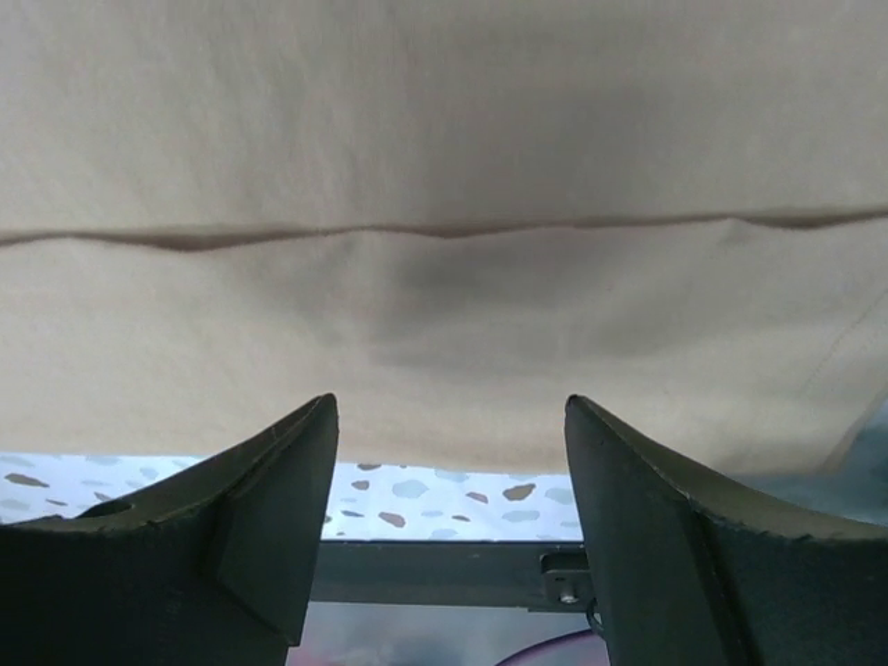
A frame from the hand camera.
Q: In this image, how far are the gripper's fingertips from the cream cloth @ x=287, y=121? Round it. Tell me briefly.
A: 8 centimeters in a straight line.
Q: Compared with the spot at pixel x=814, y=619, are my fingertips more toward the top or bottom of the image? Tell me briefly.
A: The fingertips are closer to the top edge than the spot at pixel x=814, y=619.
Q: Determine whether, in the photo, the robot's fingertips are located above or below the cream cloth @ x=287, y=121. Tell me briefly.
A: In the photo, the robot's fingertips are below the cream cloth @ x=287, y=121.
